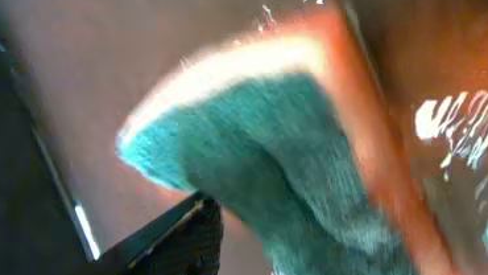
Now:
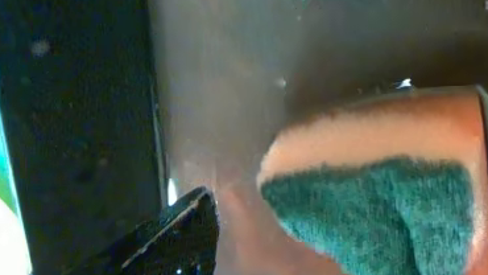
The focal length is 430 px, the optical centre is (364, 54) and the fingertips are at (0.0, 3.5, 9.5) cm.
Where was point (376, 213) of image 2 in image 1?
[231, 145]
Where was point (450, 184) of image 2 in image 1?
[296, 93]
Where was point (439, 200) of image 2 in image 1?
[289, 115]
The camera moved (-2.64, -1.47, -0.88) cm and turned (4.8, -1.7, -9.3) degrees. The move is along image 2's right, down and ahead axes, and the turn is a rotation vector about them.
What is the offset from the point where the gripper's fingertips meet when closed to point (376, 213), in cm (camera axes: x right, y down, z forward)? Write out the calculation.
In image 1: (231, 145)
Lens distortion: small
Corrected for the turn = (231, 145) rotated by (-4.8, 1.7, 9.3) degrees = (226, 160)
Disparity in x = 226 - 376 = -150 px
Pixels from centre = 226 - 364 = -138 px
Depth = (focal length * move right - pixels from centre * move ahead) / disparity = (430 * (-2.64) - (-138) * (-0.88)) / (-150) = (-1135.2 - 121.44) / (-150) = -1256.64 / (-150) = 8.4 cm
Right of the camera = (x - centre x) * depth / focal length = (376 - 364) * 8.4 / 430 = 0.2 cm
Down from the camera = (y - centre y) * depth / focal length = (213 - 54) * 8.4 / 430 = 3.1 cm
From the fingertips = (right, down, depth) - fingertips = (0.2, 3.1, 8.4) - (0.0, 3.5, 9.5) = (0.2, -0.4, -1.1) cm
Would closing now pinch that exact spot? yes
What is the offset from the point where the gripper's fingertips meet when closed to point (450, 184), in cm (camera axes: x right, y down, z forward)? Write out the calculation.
In image 1: (296, 93)
Lens distortion: small
Corrected for the turn = (296, 93) rotated by (-4.8, 1.7, 9.3) degrees = (300, 119)
Disparity in x = 300 - 450 = -150 px
Pixels from centre = 300 - 364 = -64 px
Depth = (focal length * move right - pixels from centre * move ahead) / disparity = (430 * (-2.64) - (-64) * (-0.88)) / (-150) = (-1135.2 - 56.32) / (-150) = -1191.52 / (-150) = 7.9 cm
Right of the camera = (x - centre x) * depth / focal length = (450 - 364) * 7.9 / 430 = 1.6 cm
Down from the camera = (y - centre y) * depth / focal length = (184 - 54) * 7.9 / 430 = 2.4 cm
From the fingertips = (right, down, depth) - fingertips = (1.6, 2.4, 7.9) - (0.0, 3.5, 9.5) = (1.6, -1.1, -1.6) cm
Would closing now pinch that exact spot? maybe
